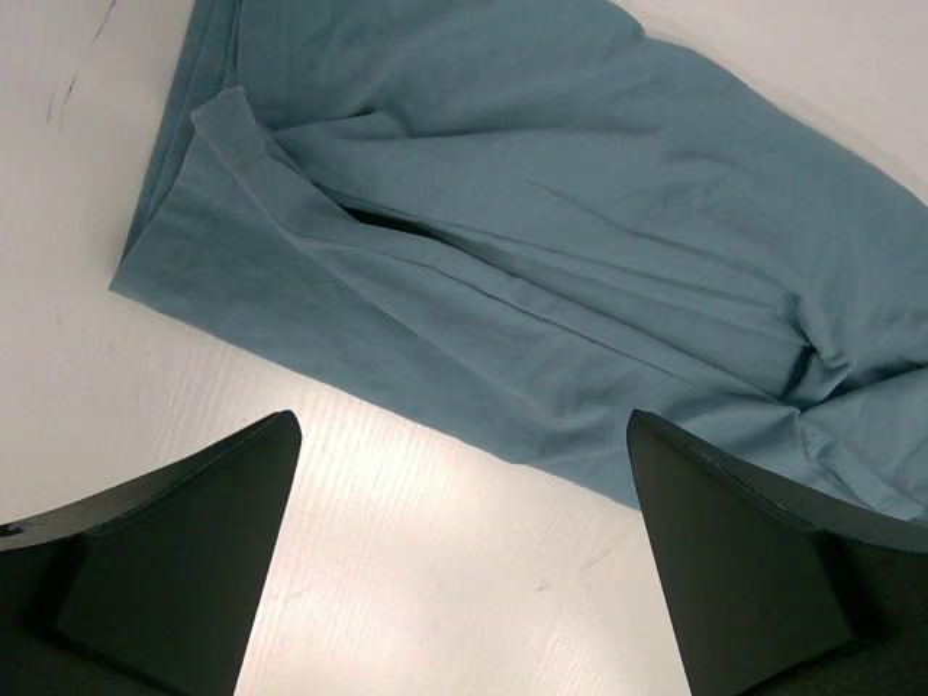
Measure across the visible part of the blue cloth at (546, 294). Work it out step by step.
Physical span ≈ 23.8 cm
Endpoints: (490, 450), (643, 32)
Apparent span = √((643 - 490)² + (450 - 32)²) = 445 px
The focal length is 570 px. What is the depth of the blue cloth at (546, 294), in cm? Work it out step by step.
Depth = focal length · physical span / apparent span = 570 · 23.8 / 445 = 30.5 cm
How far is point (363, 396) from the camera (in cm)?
30.7
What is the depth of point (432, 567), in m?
0.356
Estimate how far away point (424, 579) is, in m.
0.357
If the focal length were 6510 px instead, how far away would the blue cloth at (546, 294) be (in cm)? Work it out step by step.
Depth = focal length · physical span / apparent span = 6510 · 23.8 / 445 = 348.2 cm
